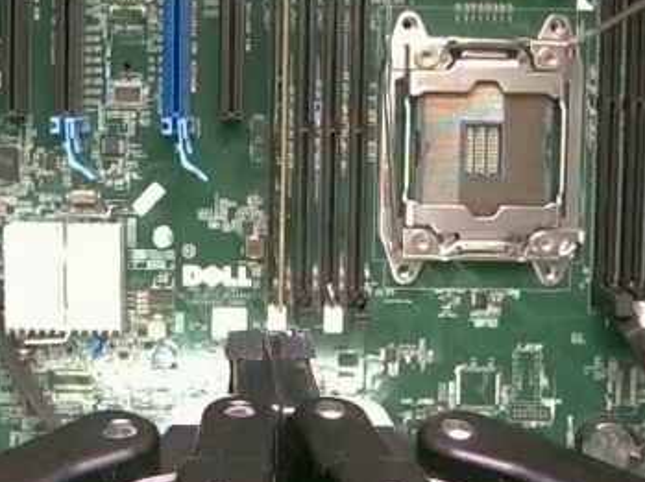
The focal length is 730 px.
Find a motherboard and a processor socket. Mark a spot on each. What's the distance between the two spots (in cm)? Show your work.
Motherboard: pixel (302, 96), depth ≈ 27.5 cm
Processor socket: pixel (483, 113), depth ≈ 27.3 cm
Offset in the image plane ≈ 6.8 cm
Depth offset = 27.5 − 27.3 = 0.2 cm
Straight-line distance = √(offset in the image plane² + depth offset²) = √(6.8² + 0.2²) = 6.8 cm
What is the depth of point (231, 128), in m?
0.277
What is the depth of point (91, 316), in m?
0.271
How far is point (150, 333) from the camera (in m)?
0.276
